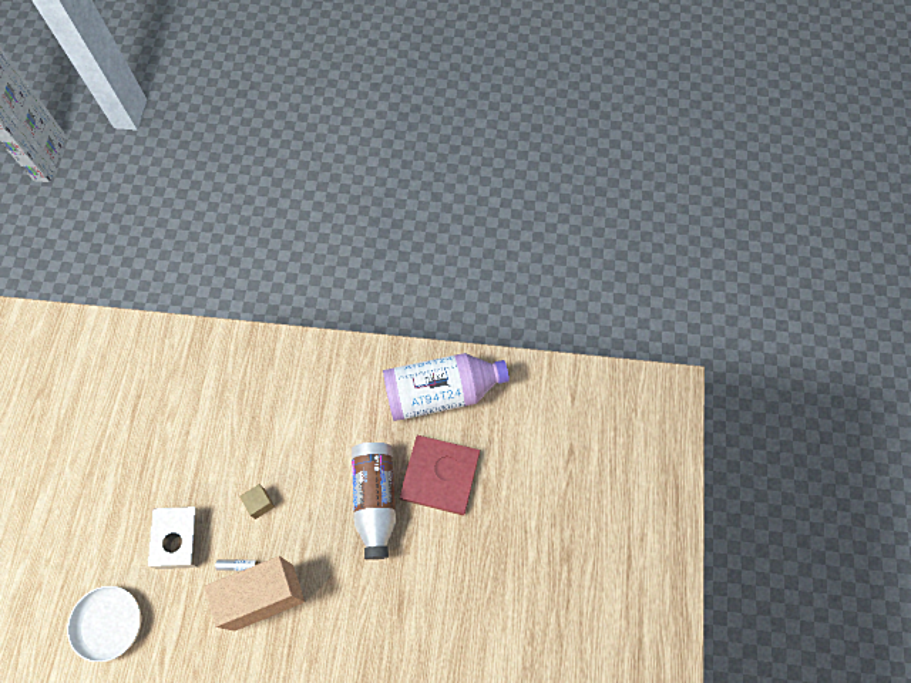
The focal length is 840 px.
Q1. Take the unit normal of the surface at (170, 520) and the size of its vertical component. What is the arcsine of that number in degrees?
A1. Approx. 90 degrees.

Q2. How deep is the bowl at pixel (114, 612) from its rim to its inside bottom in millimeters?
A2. Approx. 18 millimeters.

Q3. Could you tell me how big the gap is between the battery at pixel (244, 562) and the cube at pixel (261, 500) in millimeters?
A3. Approx. 52 millimeters.

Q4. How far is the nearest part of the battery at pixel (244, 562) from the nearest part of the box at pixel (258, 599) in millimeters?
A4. Approx. 9 millimeters.

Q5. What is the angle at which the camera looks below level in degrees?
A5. Approx. 68 degrees.

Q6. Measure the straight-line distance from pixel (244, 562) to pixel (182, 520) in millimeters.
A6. Approx. 95 millimeters.

